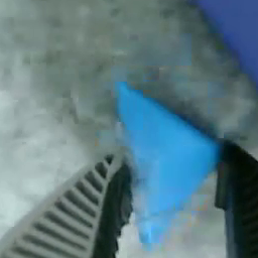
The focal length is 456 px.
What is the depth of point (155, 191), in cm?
11.6
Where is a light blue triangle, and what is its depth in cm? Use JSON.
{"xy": [162, 152], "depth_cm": 11.3}
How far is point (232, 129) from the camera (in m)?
0.118
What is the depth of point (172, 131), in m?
0.112
